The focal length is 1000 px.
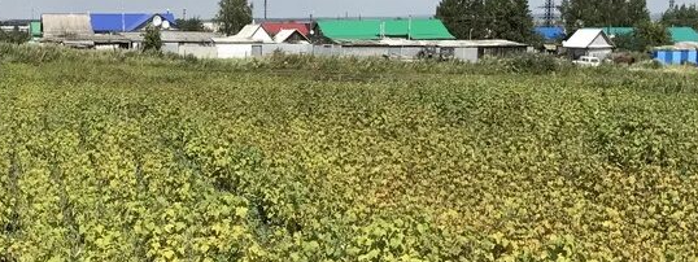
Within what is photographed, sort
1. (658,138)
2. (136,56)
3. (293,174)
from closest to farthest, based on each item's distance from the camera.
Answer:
(293,174) → (658,138) → (136,56)

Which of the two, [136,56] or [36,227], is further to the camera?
[136,56]

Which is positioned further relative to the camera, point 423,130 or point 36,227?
point 423,130

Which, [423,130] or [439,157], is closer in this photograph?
[439,157]

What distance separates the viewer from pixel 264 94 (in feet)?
107

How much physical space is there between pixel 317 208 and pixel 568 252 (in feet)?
11.0

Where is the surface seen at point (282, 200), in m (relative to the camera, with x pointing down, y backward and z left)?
(0.82, -11.74, 0.79)

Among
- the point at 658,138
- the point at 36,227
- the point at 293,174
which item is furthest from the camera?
the point at 658,138

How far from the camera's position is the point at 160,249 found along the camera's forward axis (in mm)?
9203

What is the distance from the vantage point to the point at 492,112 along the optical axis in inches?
1019

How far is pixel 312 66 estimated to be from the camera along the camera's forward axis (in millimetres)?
59258

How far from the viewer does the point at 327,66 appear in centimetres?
5864

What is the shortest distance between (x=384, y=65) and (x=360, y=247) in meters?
50.3

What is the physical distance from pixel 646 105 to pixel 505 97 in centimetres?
438

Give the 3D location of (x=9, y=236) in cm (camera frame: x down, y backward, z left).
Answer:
(111, -1010, 356)

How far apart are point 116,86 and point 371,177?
23929 mm

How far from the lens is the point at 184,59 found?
197ft

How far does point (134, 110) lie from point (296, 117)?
426cm

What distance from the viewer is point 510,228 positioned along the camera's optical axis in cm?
968

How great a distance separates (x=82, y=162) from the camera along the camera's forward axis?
14.2 metres

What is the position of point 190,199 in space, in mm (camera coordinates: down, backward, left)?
(818, -11865, 1908)

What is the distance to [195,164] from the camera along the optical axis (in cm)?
1676

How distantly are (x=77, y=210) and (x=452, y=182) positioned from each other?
199 inches
